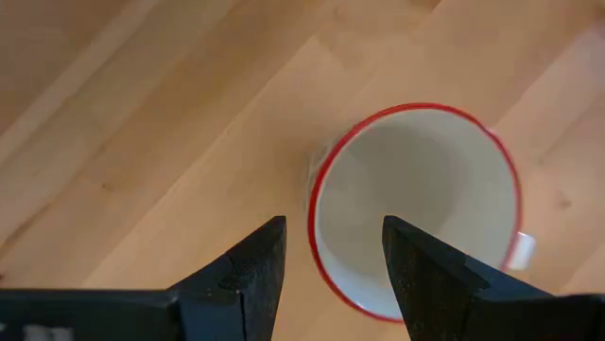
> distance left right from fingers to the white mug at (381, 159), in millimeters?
right by 40 millimeters
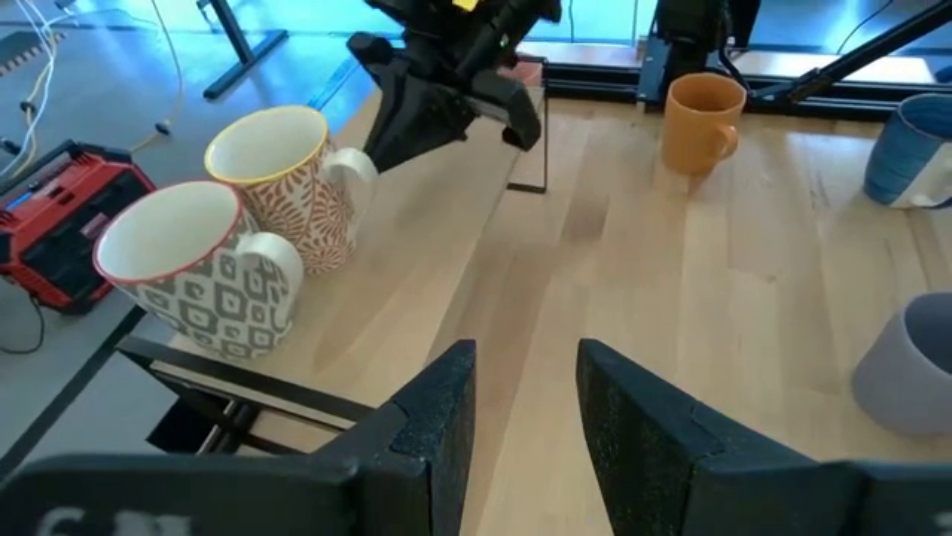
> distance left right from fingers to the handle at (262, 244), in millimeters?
left by 138 millimeters
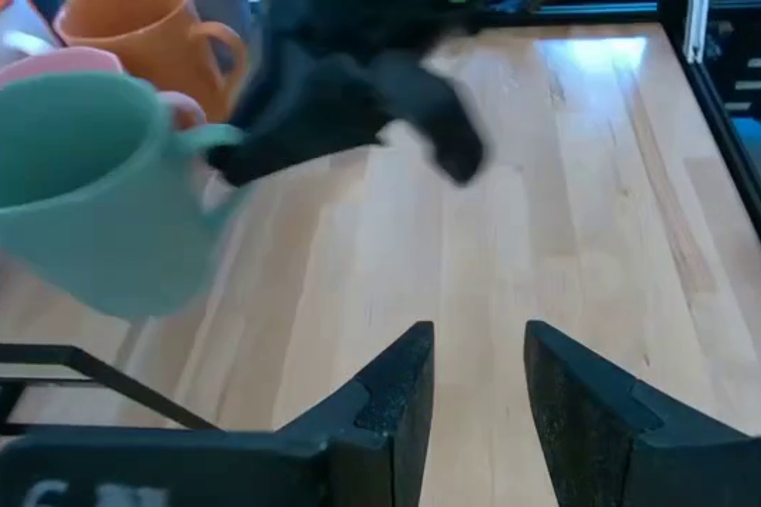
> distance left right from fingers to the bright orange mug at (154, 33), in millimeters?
left by 197 millimeters
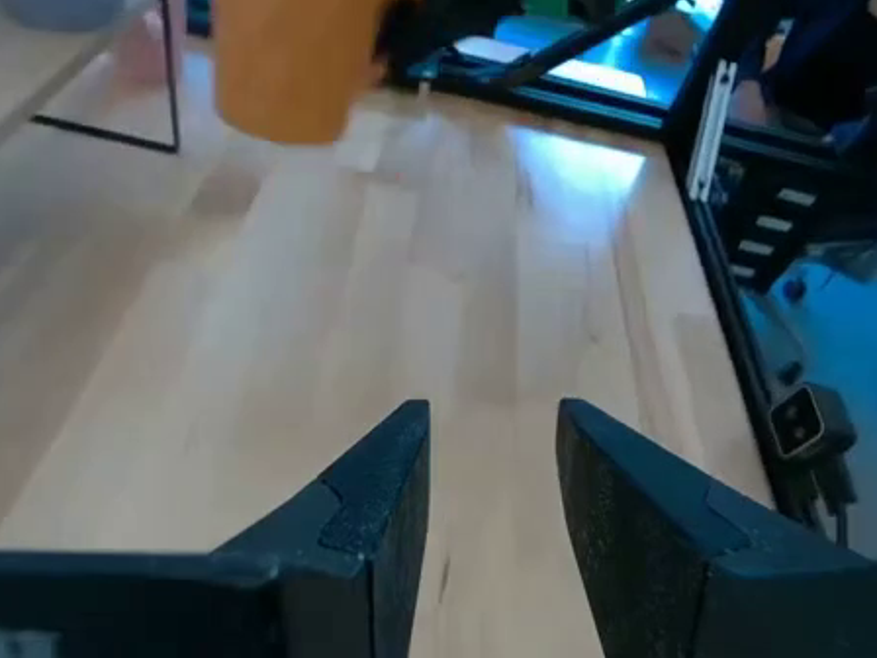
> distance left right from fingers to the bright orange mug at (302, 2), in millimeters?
left by 71 millimeters
